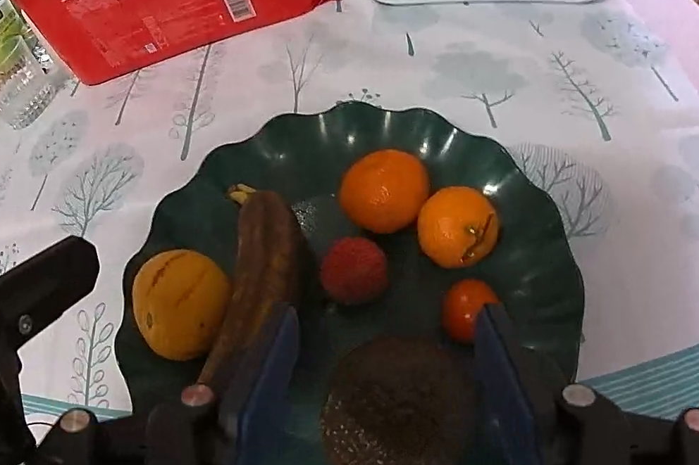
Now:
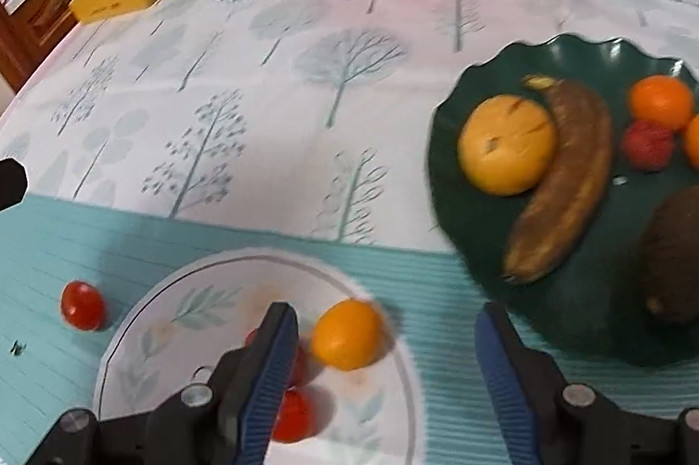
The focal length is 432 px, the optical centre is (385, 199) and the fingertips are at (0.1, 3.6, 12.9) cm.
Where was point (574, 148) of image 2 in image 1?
[237, 304]
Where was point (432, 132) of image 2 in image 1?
[124, 294]
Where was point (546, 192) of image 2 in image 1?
[209, 362]
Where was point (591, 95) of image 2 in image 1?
[271, 217]
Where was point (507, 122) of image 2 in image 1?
[153, 295]
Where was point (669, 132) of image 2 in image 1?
[379, 240]
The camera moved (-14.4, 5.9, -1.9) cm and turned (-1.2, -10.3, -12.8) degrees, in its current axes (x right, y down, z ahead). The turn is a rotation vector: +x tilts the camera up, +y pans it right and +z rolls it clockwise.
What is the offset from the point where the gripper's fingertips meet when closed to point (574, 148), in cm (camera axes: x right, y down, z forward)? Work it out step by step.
Match in image 1: (237, 304)
Lens distortion: too large to triangulate
Depth ≈ 21.6 cm
Right of the camera ≈ 10.2 cm
Down from the camera ≈ -2.8 cm
From the fingertips = (right, down, depth) − fingertips = (10.2, -2.8, 21.6) − (0.1, 3.6, 12.9) = (10.1, -6.4, 8.7) cm
Between the fingers? no
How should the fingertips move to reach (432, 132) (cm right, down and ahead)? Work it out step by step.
Match in image 1: (124, 294)
Lens distortion: too large to triangulate
Depth ≈ 25.3 cm
Right of the camera = (x − centre x) × depth / focal length = (432 − 385) × 25.3 / 432 = 2.8 cm
Down from the camera = (y − centre y) × depth / focal length = (132 − 199) × 25.3 / 432 = -3.9 cm
From the fingertips = (right, down, depth) − fingertips = (2.8, -3.9, 25.3) − (0.1, 3.6, 12.9) = (2.7, -7.5, 12.4) cm
Between the fingers? no
